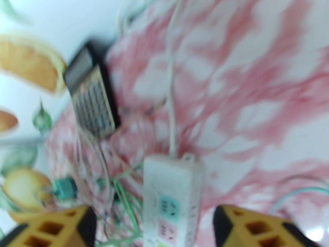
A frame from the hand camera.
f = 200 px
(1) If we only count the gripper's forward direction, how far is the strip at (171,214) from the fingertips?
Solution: 97 mm forward.
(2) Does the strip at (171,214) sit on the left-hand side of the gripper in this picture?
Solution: no
